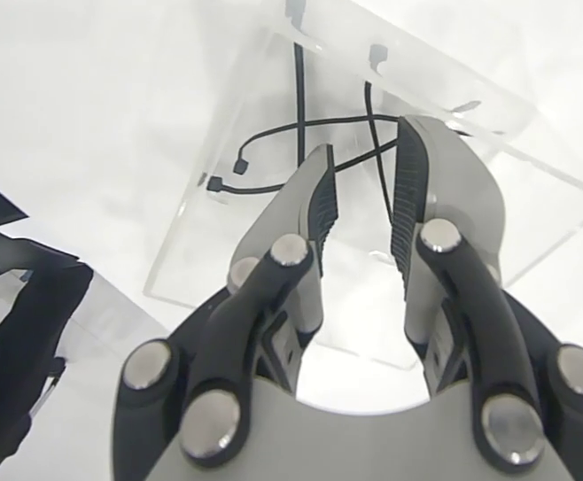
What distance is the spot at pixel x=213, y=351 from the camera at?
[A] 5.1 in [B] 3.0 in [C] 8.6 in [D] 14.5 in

[B] 3.0 in

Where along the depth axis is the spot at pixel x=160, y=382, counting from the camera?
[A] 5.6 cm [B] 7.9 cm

[B] 7.9 cm

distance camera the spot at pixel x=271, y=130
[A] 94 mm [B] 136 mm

[B] 136 mm

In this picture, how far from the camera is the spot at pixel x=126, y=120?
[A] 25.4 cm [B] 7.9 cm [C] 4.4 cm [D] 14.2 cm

[D] 14.2 cm

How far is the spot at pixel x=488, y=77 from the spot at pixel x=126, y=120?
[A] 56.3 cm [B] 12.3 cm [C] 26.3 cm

[B] 12.3 cm

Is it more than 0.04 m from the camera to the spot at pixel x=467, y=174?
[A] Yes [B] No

[A] Yes

